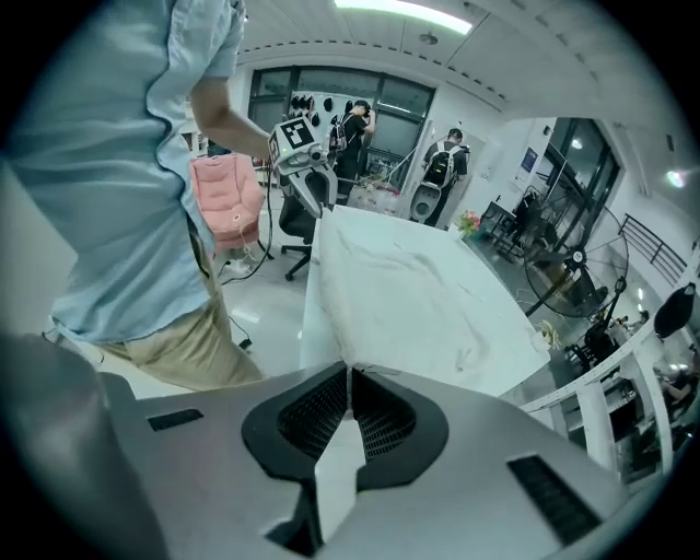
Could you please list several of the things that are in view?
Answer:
The view includes people, a pink armchair, a white table, a black office chair, backpacks, flowers and a large fan.
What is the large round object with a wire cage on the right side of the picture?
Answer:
A large fan
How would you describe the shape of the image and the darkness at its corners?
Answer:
The image has a circular fisheye view, with black areas in the corners.
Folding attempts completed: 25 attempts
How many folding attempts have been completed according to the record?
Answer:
25 attempts
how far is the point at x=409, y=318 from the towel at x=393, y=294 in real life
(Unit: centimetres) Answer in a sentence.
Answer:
The real-world distance between the towel at x=393, y=294 and the point at x=409, y=318 is approximately 6.1 cm.
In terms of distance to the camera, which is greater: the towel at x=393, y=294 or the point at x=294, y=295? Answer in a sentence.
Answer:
In this photo, of the towel at x=393, y=294 and the point at x=294, y=295, the more distant one is the point at x=294, y=295.
